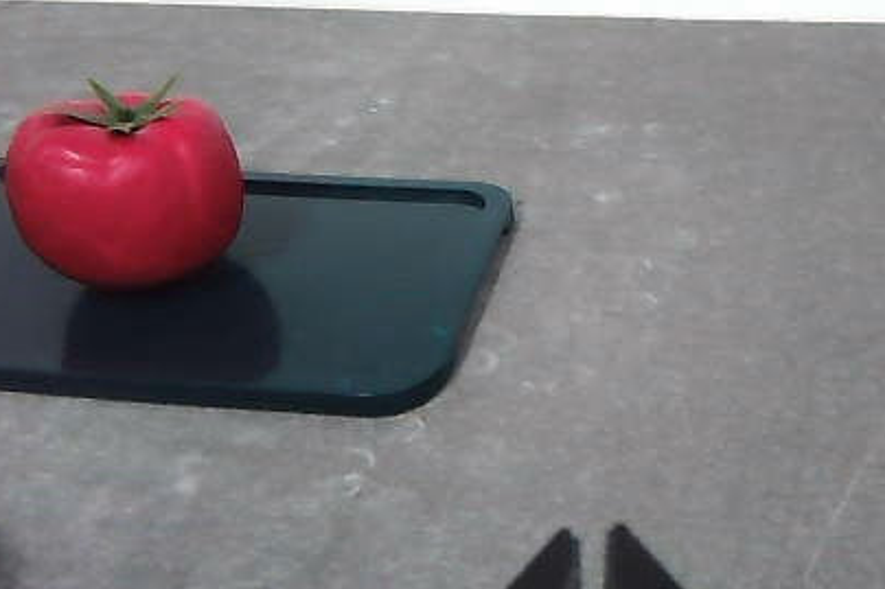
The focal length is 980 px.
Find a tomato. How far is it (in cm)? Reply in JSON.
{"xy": [125, 187], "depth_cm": 34.9}
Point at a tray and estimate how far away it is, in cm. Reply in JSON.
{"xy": [340, 296], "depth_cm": 38.3}
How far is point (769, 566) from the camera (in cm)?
27.2
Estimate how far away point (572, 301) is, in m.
0.387
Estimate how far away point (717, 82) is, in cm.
58.9
